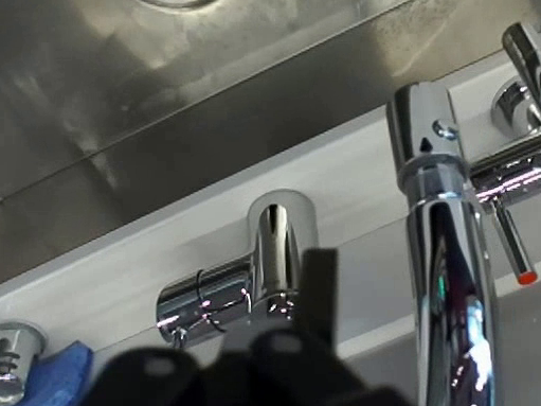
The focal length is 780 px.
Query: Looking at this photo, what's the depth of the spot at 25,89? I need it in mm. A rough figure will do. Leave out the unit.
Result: 746
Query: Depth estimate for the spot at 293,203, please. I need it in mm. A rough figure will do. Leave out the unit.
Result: 598
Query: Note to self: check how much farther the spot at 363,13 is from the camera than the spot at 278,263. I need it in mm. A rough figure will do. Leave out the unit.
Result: 162
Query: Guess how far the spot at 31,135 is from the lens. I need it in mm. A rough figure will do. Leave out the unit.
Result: 775
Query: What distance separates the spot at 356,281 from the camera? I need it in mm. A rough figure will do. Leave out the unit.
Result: 575
